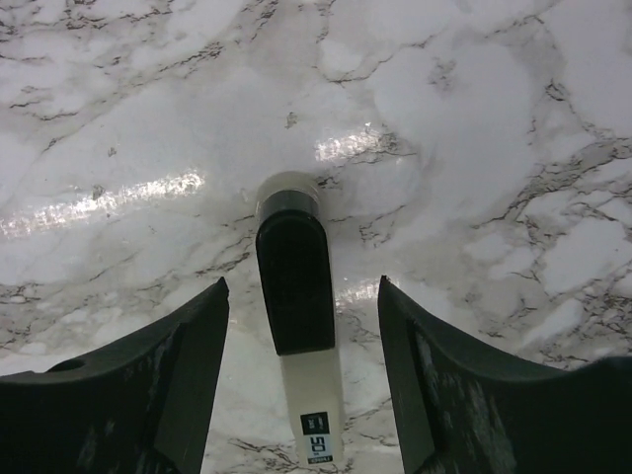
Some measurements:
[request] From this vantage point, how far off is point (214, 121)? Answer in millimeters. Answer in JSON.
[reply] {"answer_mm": 189}
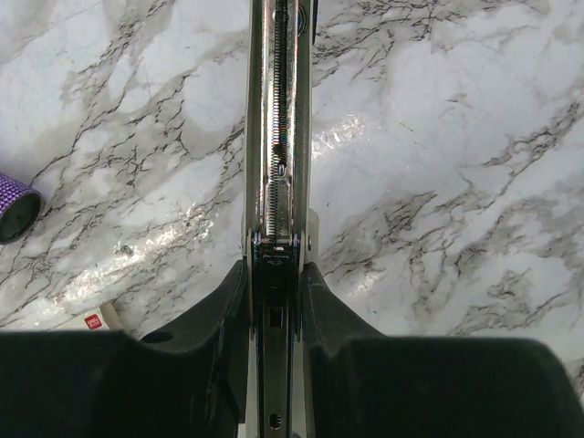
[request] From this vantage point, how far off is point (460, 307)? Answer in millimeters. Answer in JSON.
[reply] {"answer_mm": 249}
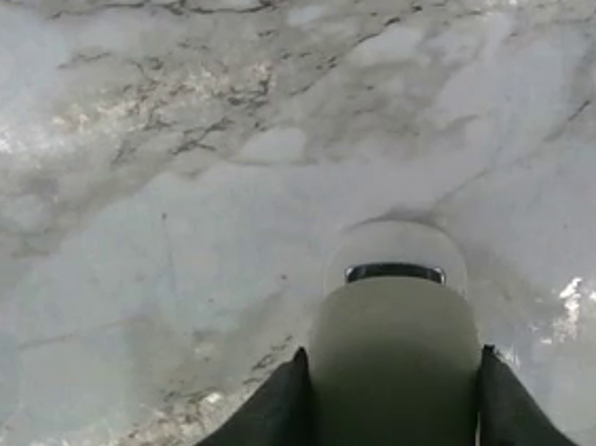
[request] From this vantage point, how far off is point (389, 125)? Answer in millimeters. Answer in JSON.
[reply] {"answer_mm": 169}
